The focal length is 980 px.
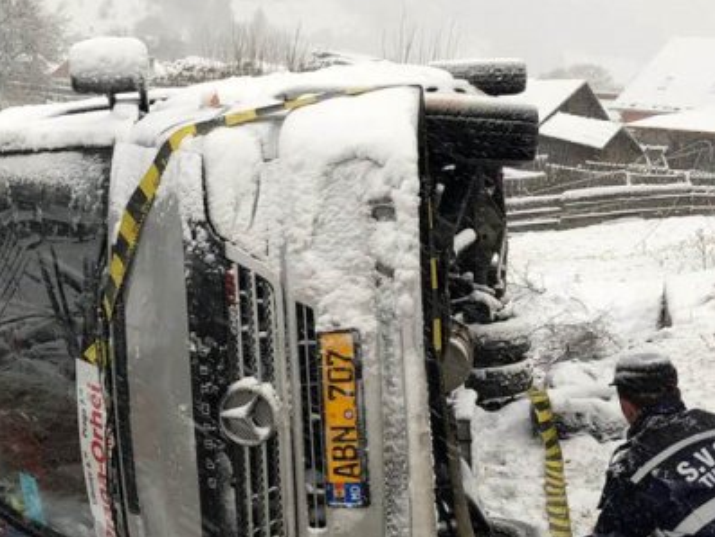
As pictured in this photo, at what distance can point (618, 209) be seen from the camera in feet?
69.2

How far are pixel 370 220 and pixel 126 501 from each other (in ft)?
4.49

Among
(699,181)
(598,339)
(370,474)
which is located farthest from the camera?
(699,181)

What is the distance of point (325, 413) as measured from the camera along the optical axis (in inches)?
116

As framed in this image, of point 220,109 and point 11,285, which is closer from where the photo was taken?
point 220,109

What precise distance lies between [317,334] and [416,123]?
2.36 ft

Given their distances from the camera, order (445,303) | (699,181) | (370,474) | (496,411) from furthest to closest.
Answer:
(699,181) > (496,411) > (445,303) > (370,474)

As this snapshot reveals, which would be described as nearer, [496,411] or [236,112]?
[236,112]

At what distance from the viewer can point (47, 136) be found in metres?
3.74

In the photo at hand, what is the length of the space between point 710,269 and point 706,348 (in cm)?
319

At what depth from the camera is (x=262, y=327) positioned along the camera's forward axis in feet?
9.82

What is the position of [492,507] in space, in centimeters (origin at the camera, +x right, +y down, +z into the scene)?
(71, 125, 514)

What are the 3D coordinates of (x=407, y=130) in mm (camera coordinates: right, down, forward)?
(154, -421, 2976)

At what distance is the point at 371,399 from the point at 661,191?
2044 centimetres

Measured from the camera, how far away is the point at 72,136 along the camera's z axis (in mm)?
3628

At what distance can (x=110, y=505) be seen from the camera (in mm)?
3540

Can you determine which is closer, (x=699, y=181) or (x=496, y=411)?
(x=496, y=411)

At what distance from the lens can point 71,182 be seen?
359cm

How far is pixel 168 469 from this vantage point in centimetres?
319

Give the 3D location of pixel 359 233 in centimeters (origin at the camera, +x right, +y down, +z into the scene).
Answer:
(1, -11, 294)

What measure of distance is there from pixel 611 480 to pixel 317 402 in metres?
1.01

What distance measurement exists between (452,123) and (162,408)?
54.4 inches

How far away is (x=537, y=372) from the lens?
23.7 ft
